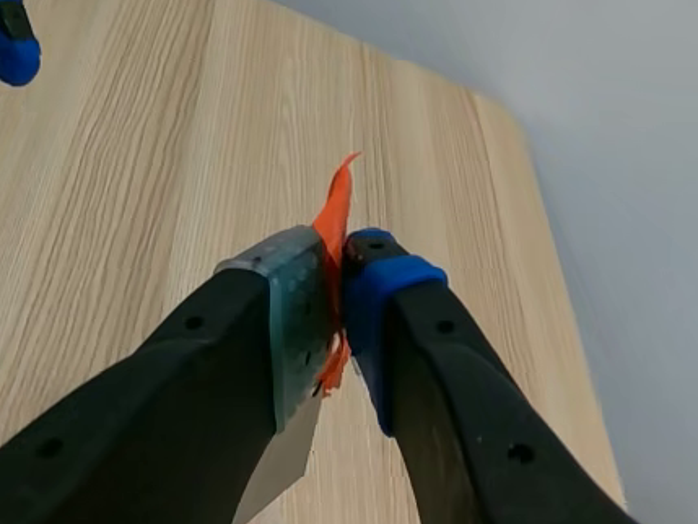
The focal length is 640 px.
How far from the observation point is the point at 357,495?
418 millimetres

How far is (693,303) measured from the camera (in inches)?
31.01

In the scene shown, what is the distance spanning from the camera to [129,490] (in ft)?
0.229

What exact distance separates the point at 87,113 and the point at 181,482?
18.19 inches

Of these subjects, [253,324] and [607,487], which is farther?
[607,487]

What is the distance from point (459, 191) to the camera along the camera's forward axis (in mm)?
648

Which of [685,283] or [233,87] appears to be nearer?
[233,87]

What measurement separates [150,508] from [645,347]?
900 mm

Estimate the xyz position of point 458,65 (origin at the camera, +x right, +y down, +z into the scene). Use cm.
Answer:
(13.6, -24.6, 78.2)

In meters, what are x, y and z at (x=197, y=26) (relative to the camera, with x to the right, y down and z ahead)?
(-0.140, -0.219, 0.597)

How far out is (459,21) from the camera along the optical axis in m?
0.755

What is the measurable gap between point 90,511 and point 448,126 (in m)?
0.678

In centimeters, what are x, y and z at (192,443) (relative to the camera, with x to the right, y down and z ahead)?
(-2.0, 2.3, 8.3)

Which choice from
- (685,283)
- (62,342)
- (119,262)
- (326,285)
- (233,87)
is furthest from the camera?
(685,283)

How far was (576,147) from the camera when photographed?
0.764m

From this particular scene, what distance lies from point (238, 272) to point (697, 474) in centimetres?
103.5

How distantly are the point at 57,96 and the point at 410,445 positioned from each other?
47.2 centimetres

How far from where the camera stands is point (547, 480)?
0.061 m

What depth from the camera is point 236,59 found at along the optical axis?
0.598 m

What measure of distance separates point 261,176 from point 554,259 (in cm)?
32.5

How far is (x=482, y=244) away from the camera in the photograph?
0.618m

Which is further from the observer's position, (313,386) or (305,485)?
(305,485)

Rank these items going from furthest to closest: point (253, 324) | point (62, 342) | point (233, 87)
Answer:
point (233, 87)
point (62, 342)
point (253, 324)
